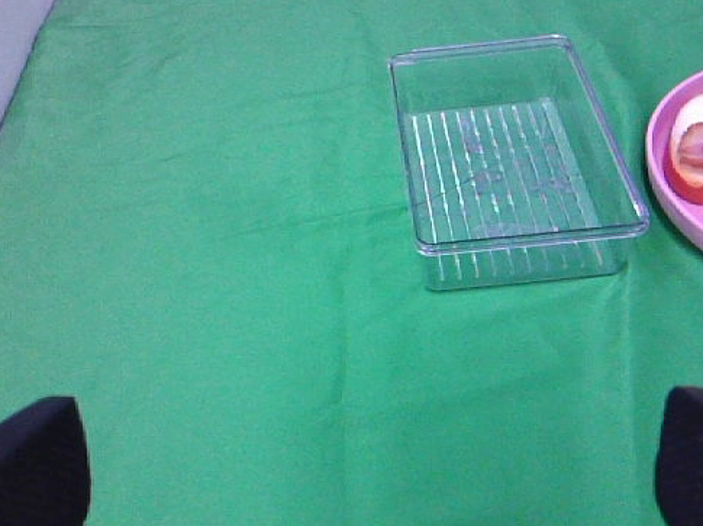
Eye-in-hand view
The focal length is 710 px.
What is the distance between the camera and the spot at [13, 352]? -> roughly 44.0 cm
Compared to the spot at [515, 428], how much farther from the lens is the spot at [599, 177]? -> roughly 7.8 cm
What's the depth of the spot at [367, 94] in this frame? -> roughly 56.5 cm
Estimate the distance that separates the spot at [48, 470] and the spot at [13, 352]. -> roughly 36.8 cm
How far off is the spot at [51, 65] from the spot at [490, 6]? -> roughly 38.3 cm
Compute the depth of the spot at [48, 470] in camera coordinates. -> roughly 10.8 cm
